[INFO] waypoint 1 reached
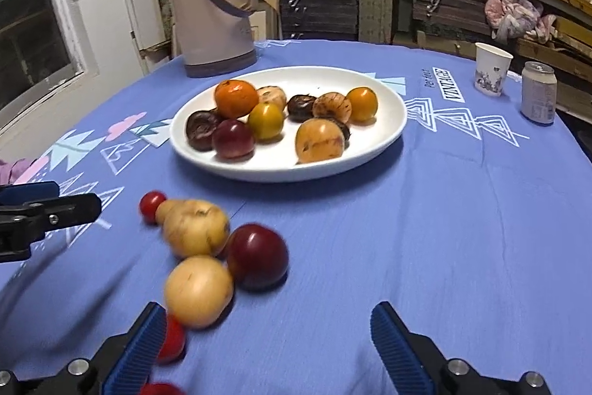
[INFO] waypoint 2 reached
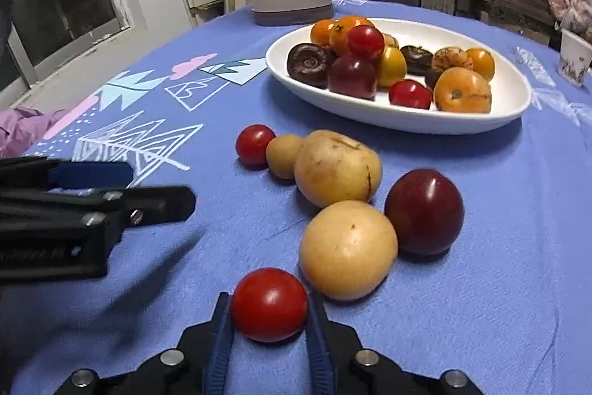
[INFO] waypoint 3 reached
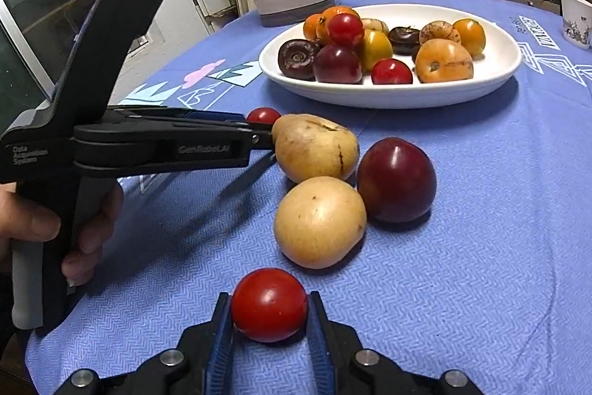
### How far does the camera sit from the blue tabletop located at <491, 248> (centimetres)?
About 11.2cm

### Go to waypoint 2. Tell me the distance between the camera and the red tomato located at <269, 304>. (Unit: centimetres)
About 10.6cm

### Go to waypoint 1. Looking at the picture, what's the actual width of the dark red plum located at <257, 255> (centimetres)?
About 3.8cm

